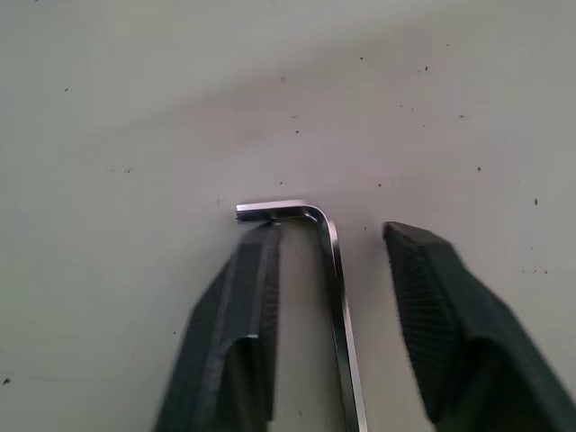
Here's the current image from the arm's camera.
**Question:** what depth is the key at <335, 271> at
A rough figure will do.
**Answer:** 0.10 m.

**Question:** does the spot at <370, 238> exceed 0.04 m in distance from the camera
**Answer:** Yes.

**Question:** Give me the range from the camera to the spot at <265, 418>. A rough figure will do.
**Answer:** 0.07 m.

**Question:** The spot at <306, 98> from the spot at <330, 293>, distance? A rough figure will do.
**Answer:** 0.06 m.

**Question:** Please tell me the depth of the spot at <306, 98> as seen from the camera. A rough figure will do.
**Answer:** 0.11 m.

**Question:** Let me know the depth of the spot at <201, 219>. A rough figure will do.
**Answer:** 0.10 m.

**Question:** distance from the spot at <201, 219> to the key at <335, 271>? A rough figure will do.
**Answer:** 0.04 m.

